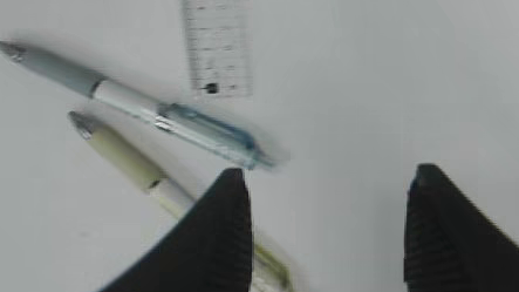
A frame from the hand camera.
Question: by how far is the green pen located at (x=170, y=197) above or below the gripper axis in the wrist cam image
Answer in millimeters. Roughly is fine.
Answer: down: 103 mm

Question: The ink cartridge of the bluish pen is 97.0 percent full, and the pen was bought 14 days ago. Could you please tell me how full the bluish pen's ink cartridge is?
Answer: 97.0 percent

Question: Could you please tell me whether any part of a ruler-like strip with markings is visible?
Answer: Yes, it is.

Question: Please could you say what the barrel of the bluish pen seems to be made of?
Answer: It seems to be plastic.

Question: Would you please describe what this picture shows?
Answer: Two pens, one bluish and one yellow-green, lie on a pale surface near a clear strip with ruler-like markings, with two dark gripper fingers at the bottom.

